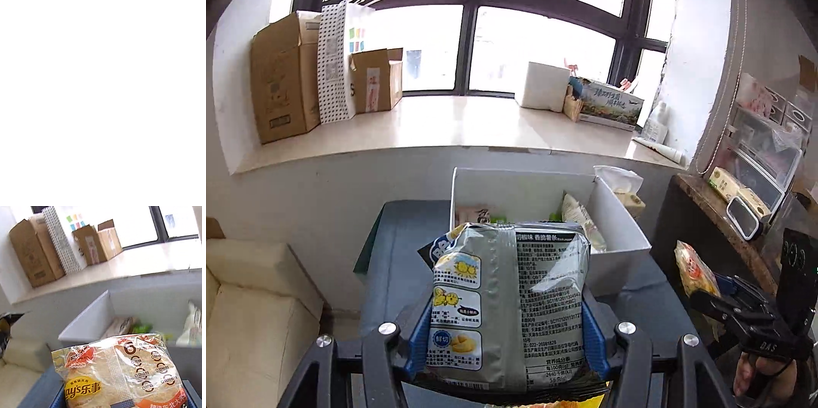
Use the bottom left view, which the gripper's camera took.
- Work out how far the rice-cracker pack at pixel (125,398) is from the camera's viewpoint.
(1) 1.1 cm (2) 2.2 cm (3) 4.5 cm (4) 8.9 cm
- 4
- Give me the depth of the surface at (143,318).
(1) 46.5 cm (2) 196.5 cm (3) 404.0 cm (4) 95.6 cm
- 1
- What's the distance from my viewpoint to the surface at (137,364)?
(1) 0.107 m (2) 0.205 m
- 1
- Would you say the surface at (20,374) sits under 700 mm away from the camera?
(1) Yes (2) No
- 2
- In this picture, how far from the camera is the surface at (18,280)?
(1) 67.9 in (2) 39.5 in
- 2
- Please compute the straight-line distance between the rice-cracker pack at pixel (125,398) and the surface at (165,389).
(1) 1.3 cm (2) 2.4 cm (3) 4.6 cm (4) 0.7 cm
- 2
